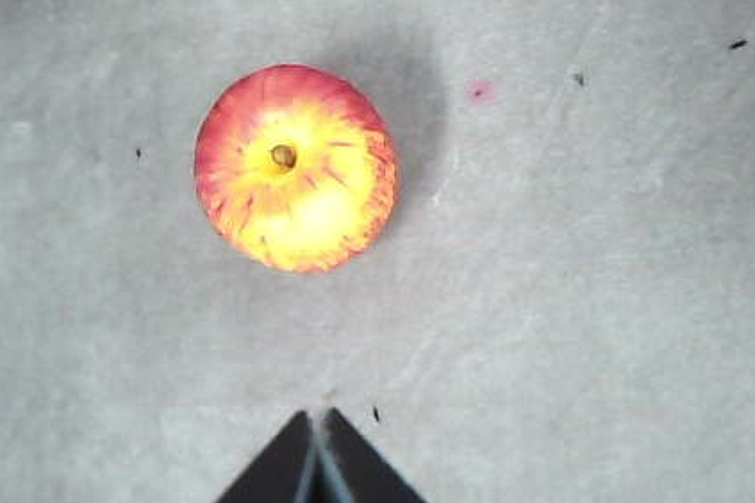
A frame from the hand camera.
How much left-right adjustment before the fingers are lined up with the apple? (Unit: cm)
Left: 0.8 cm
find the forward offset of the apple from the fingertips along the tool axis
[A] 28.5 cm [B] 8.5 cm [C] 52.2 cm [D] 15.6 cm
[D] 15.6 cm
